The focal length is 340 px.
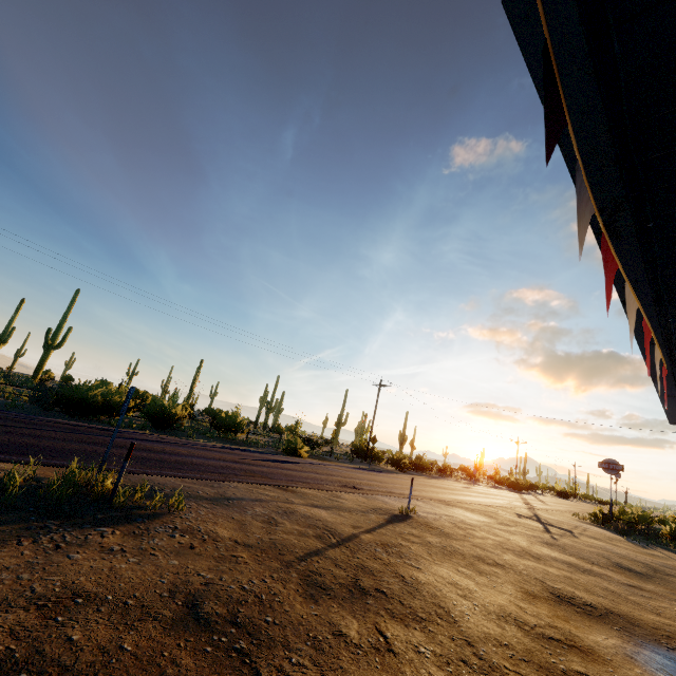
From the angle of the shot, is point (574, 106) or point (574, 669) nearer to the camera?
point (574, 106)

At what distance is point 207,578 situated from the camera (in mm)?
3855

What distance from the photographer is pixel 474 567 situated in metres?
6.93

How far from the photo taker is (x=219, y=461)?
467 inches

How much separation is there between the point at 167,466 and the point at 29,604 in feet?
21.3

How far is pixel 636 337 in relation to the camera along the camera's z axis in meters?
4.06

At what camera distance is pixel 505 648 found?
4.14 metres

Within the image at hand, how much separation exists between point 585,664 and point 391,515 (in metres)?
5.79

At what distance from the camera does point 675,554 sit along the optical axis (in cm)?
1794

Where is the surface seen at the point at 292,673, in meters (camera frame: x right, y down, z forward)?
(-0.38, 2.77, 2.79)

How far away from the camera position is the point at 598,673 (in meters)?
4.12

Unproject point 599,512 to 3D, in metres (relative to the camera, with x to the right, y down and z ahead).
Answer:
(19.47, 13.02, 25.17)

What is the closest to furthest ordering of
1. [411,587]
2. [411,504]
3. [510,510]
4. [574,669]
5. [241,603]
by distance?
[241,603], [574,669], [411,587], [411,504], [510,510]

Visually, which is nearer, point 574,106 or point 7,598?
point 574,106

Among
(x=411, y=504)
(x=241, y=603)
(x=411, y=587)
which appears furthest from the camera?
(x=411, y=504)

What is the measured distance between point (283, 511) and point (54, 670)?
529 cm

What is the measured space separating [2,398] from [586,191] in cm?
2112

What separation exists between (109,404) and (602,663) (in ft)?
63.2

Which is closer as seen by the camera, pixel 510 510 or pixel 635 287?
pixel 635 287

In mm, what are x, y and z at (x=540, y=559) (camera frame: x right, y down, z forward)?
(5395, 5902, 9016)

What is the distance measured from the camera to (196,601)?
11.1ft

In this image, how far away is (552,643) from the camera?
455 centimetres

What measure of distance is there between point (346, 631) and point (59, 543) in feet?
11.0
